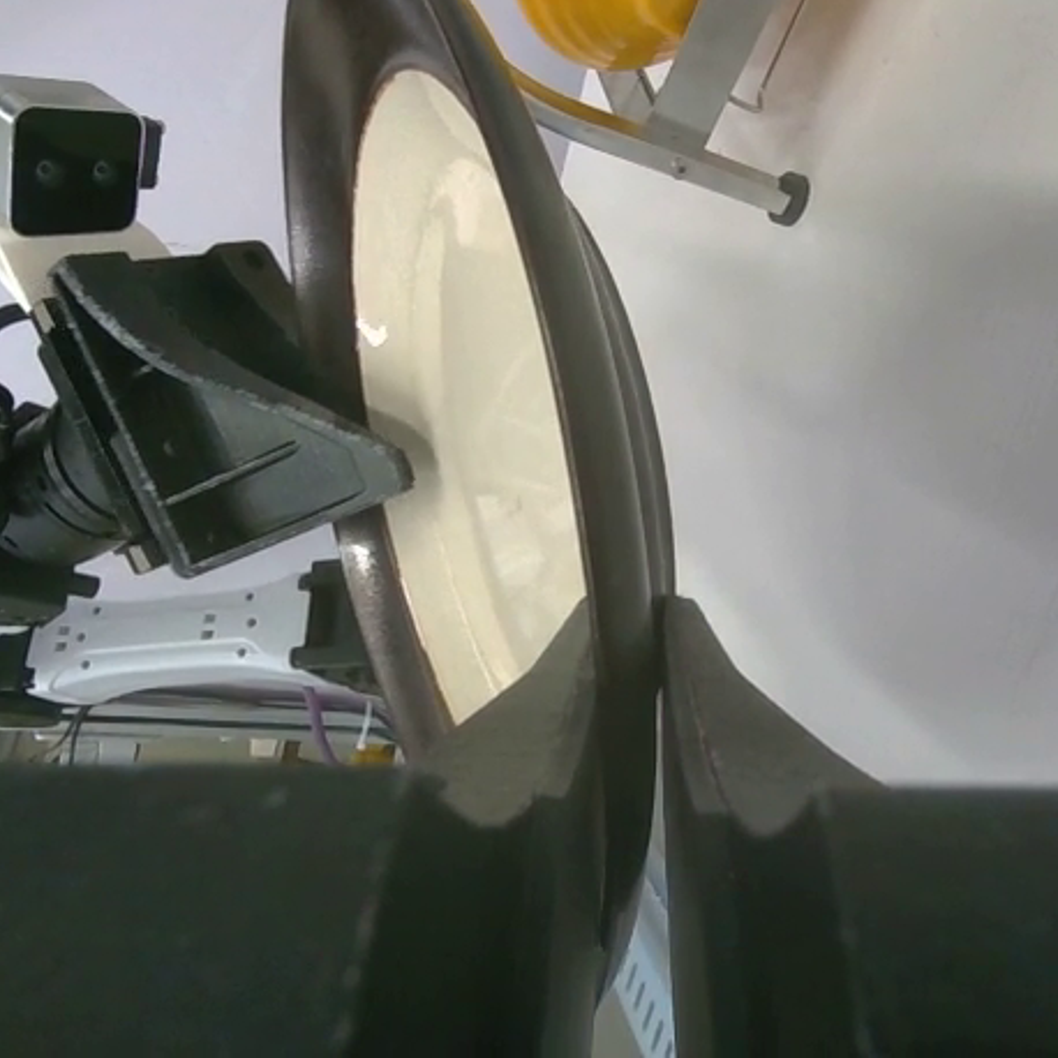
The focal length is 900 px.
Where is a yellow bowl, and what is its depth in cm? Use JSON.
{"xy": [615, 8], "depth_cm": 34.7}
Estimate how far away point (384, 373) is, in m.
0.256
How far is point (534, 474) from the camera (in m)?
0.195
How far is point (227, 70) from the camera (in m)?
0.681
